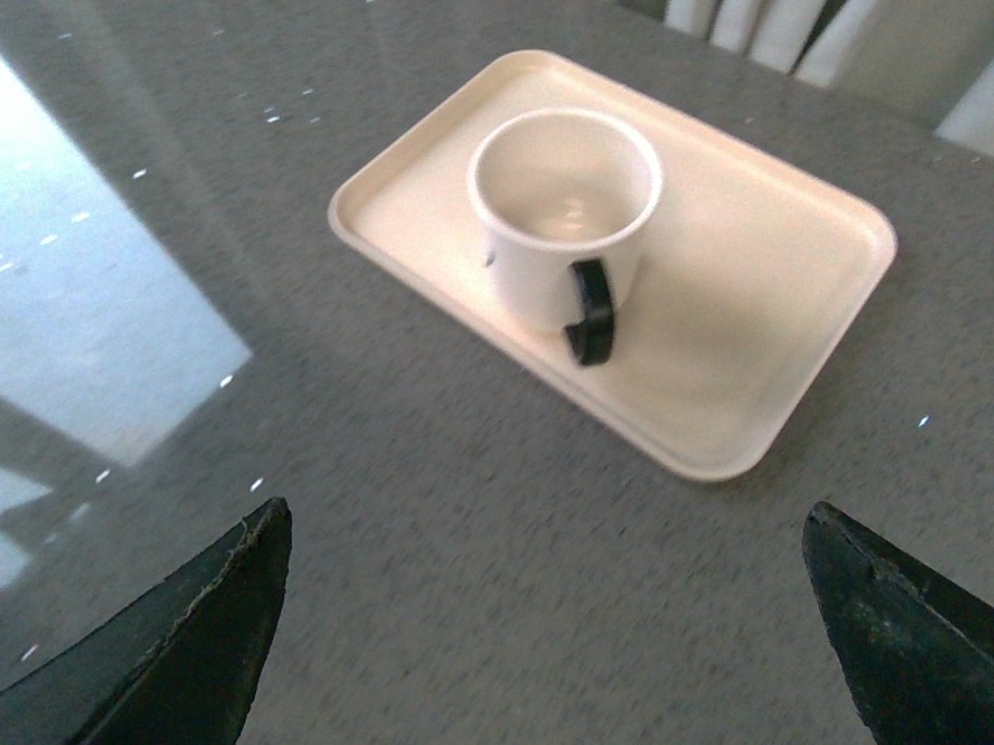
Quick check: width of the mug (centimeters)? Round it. about 9 cm
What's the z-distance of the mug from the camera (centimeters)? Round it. about 36 cm
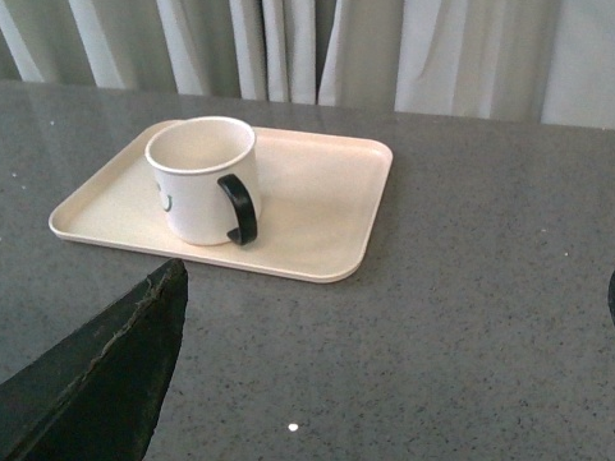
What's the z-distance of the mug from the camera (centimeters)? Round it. about 50 cm
